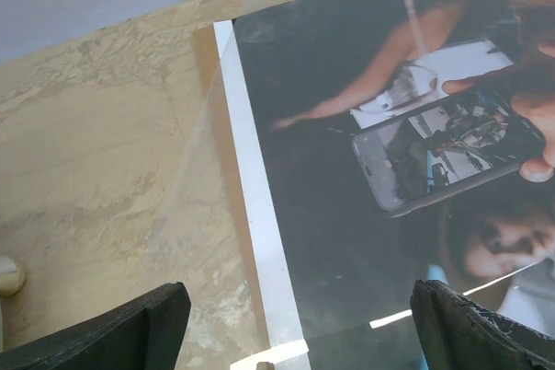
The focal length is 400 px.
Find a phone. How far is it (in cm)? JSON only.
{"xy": [461, 142], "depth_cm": 23.9}
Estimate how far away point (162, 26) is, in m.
0.376
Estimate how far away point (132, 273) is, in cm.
23.1
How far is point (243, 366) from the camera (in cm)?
19.1
